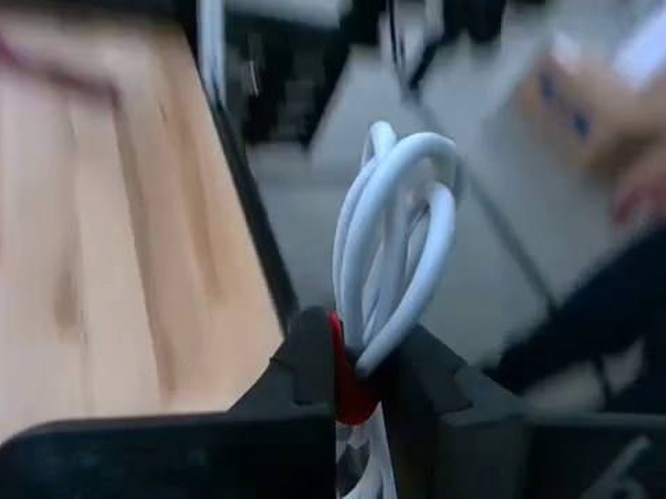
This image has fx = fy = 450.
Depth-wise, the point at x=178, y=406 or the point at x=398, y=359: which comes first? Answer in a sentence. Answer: The point at x=398, y=359 is nearer.
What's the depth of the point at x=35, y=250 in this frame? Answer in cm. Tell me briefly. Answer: 31.6 cm from the camera.
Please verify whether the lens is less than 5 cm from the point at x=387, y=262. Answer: No.
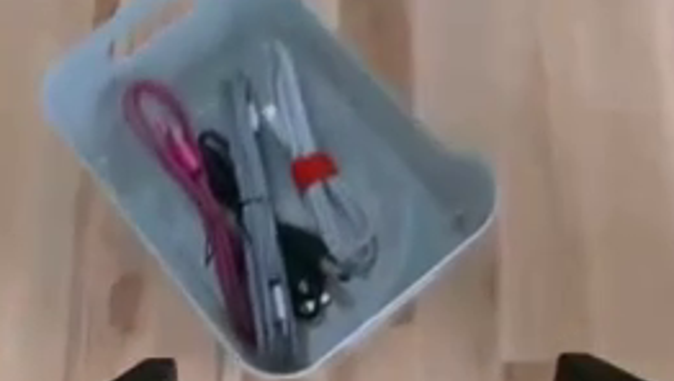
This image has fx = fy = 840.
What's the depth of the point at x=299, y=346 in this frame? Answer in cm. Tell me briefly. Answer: 42.5 cm from the camera.
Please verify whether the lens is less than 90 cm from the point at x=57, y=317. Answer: Yes.
